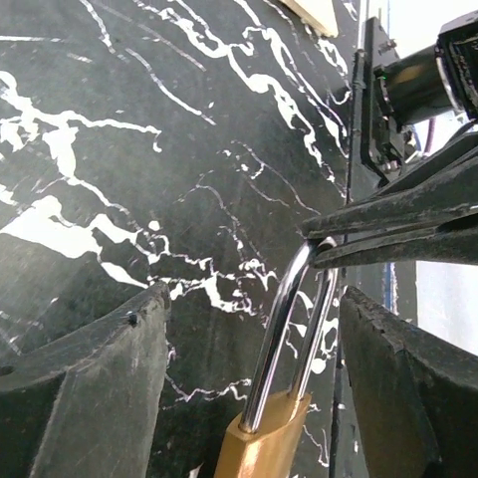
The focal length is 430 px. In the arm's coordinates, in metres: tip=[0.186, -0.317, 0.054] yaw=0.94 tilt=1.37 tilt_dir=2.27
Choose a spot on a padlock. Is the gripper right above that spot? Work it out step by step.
Padlock: pixel (265, 428)
Spot straight below the gripper: (255, 294)
Offset right in the picture ~ 0.022 m
Offset up in the picture ~ -0.043 m
Picture right, in the arm's axes = (cos(yaw), sin(yaw)) = (cos(0.94), sin(0.94)) = (0.590, 0.808)
Picture up, in the arm's axes = (-sin(yaw), cos(yaw)) = (-0.808, 0.590)
Move = offset right * picture right + offset up * picture up = 0.022 * (0.590, 0.808) + (-0.043) * (-0.808, 0.590) = (0.048, -0.008) m
Target = tip + move = (0.186, -0.317) + (0.048, -0.008) = (0.234, -0.325) m
Length of the move = sqrt(0.048**2 + (-0.008)**2) = 0.049 m
Lined up (within 0.02 m)? 0.049 >= 0.02, so no
